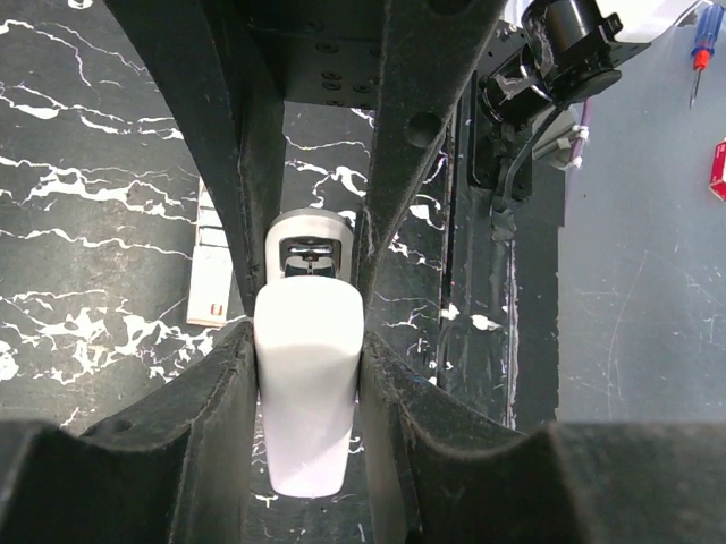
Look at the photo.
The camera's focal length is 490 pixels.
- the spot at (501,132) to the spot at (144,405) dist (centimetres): 48.0
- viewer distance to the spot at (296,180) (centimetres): 40.5
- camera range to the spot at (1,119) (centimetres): 32.0
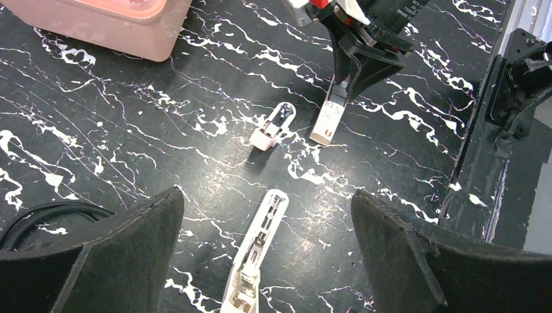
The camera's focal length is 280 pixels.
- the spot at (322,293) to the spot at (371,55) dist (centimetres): 27.3
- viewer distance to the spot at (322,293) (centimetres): 33.3
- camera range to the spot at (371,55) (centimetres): 28.8
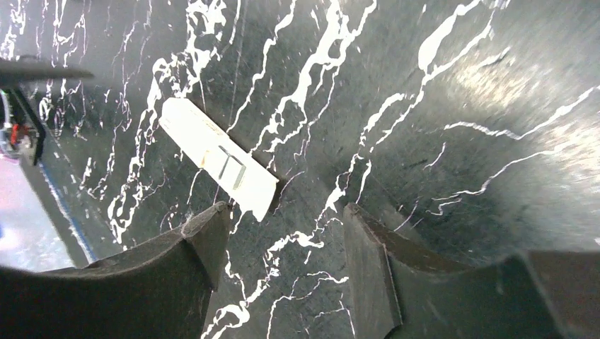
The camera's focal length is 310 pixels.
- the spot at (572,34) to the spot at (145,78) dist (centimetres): 30.3
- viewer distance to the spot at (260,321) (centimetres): 24.4
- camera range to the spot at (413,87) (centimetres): 16.0
